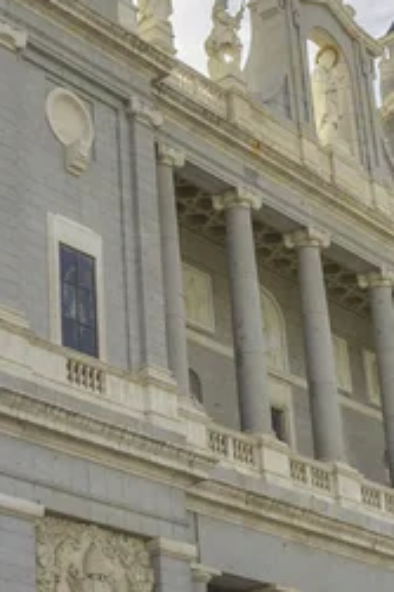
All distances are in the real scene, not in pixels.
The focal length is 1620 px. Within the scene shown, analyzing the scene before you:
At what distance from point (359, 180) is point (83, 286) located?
39.5ft

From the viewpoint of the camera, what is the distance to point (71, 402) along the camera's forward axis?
85.5 ft

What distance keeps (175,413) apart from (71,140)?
5172mm

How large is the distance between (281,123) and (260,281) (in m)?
4.03

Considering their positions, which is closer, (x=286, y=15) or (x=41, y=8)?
(x=41, y=8)

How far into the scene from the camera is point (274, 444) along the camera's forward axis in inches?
1239

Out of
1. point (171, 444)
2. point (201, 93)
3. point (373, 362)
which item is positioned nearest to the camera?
point (171, 444)

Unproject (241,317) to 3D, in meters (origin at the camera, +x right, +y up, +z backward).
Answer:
(0.91, -0.43, -32.81)

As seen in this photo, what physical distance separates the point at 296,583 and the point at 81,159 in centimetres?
901

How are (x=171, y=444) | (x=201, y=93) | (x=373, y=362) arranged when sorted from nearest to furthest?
1. (x=171, y=444)
2. (x=201, y=93)
3. (x=373, y=362)

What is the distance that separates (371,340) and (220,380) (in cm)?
731

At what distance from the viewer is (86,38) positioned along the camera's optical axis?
29679 mm

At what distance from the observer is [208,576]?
2831cm

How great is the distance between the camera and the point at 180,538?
89.4 feet

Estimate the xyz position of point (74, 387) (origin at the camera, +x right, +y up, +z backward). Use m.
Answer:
(-1.98, -1.48, -26.37)

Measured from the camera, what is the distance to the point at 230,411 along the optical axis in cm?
3535

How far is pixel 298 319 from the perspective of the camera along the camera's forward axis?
3856cm

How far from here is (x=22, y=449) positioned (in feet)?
81.4

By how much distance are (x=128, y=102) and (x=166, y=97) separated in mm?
1721

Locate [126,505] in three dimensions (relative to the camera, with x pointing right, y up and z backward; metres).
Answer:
(-1.14, -3.39, -26.39)

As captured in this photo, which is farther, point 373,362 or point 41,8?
point 373,362

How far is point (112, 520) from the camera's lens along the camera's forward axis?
85.2 feet

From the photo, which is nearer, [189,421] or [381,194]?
[189,421]
